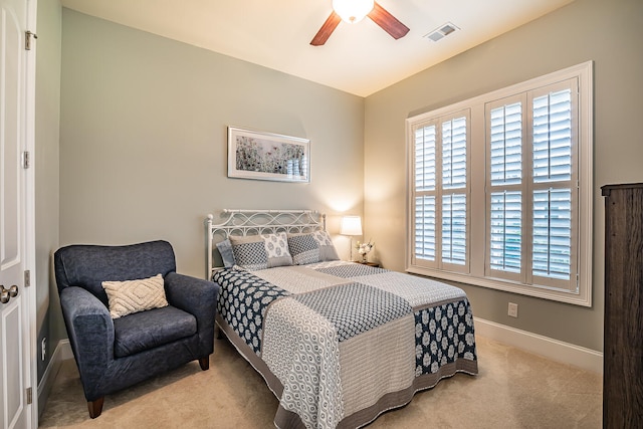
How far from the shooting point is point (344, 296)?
2049 mm

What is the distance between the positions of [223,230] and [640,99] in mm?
3763

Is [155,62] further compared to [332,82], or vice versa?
[332,82]

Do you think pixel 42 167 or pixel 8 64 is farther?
pixel 42 167

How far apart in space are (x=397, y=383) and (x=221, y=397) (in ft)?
3.88

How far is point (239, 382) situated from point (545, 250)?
9.06 ft

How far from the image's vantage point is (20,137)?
59.6 inches

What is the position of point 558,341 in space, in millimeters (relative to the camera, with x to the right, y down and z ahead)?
(2035, 1089, 2586)

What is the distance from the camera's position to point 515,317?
286 cm

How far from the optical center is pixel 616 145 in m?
2.29

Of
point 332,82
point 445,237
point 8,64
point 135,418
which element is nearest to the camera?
point 8,64

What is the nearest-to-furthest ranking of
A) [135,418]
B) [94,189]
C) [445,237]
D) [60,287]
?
[135,418] < [60,287] < [94,189] < [445,237]

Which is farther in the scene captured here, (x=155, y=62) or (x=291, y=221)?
(x=291, y=221)

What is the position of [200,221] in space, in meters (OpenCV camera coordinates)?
(-1.30, 0.08, 3.23)

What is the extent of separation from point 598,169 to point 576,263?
0.77 meters

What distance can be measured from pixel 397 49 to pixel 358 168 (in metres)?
1.71

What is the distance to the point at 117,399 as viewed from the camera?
202 cm

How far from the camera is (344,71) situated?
148 inches

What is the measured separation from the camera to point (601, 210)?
2340mm

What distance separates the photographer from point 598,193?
2.35m

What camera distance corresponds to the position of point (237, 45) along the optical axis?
3.18m

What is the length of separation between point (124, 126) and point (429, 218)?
3.38 meters

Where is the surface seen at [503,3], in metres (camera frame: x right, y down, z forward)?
(1.51, -1.75, 2.49)
